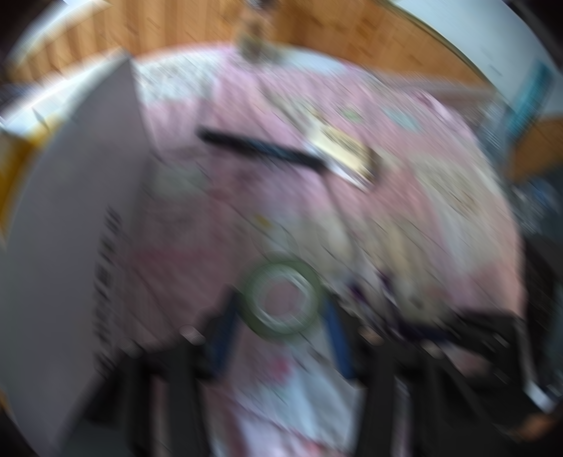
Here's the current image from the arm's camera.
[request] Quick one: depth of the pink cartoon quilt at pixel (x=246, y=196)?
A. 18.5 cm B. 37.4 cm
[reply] A
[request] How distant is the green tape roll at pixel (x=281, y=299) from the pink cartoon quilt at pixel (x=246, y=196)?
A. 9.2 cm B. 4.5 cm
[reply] A
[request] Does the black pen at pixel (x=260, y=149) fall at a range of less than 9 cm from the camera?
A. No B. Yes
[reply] A
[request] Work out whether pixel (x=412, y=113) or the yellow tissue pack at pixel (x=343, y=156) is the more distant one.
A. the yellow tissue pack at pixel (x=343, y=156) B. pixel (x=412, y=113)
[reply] B
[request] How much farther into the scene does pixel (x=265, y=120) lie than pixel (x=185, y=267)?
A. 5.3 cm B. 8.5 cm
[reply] B
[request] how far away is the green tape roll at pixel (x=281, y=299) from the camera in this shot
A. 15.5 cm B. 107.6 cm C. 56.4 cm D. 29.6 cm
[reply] A
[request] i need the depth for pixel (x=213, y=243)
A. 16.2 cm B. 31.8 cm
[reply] A
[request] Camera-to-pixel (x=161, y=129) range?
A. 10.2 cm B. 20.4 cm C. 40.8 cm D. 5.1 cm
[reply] B
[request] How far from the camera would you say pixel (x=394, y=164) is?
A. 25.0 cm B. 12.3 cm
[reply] A
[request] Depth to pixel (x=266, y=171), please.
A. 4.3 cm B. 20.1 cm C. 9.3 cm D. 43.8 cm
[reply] B
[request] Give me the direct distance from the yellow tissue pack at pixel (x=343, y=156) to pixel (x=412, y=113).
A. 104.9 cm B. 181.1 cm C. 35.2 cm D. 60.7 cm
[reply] C
